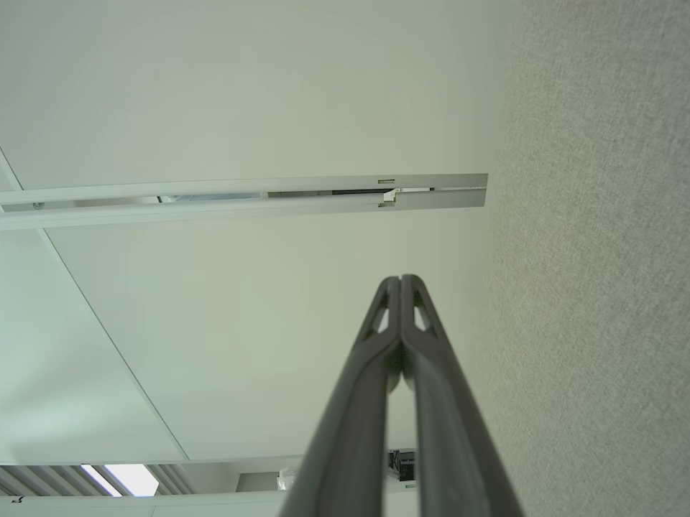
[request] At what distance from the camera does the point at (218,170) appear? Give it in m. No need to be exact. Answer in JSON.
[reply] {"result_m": 0.75}
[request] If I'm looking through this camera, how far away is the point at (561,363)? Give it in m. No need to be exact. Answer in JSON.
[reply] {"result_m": 0.23}
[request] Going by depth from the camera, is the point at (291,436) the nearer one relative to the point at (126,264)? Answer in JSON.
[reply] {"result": false}
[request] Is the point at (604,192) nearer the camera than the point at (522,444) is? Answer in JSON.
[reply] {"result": true}
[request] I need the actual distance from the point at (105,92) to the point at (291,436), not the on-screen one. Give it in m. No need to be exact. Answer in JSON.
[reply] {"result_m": 1.10}
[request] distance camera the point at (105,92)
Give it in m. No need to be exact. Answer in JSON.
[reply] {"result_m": 0.68}
